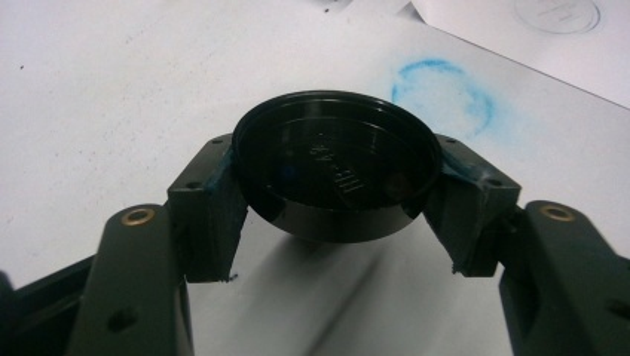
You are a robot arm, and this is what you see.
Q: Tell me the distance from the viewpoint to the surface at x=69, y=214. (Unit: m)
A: approximately 0.131 m
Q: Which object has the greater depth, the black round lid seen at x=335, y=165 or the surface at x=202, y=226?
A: the black round lid seen at x=335, y=165
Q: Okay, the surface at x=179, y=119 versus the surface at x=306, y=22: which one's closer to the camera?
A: the surface at x=179, y=119
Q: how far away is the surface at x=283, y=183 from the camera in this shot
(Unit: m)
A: approximately 0.098 m
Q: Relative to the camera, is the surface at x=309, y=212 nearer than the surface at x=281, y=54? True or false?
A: true
